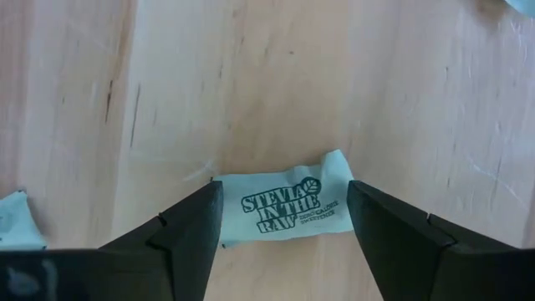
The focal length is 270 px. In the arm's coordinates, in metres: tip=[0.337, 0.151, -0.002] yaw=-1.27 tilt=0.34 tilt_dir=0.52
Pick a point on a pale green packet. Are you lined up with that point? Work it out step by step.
Pale green packet: at (285, 205)
Spot straight below the gripper: (291, 194)
Gap right in the image ≈ -0.002 m
Gap up in the image ≈ -0.004 m
Image right, in the arm's axes = (cos(yaw), sin(yaw)) = (cos(-1.27), sin(-1.27)) = (0.296, -0.955)
Image up, in the arm's axes = (-sin(yaw), cos(yaw)) = (0.955, 0.296)
Move = gap right × image right + gap up × image up = -0.002 × (0.296, -0.955) + (-0.004) × (0.955, 0.296) = (-0.004, 0.001) m
Goal = tip + move = (0.337, 0.151) + (-0.004, 0.001) = (0.333, 0.152) m
Length of the move = √((-0.004)² + 0.001²) = 0.004 m
Lined up (within 0.02 m)? 0.004 < 0.02, so yes
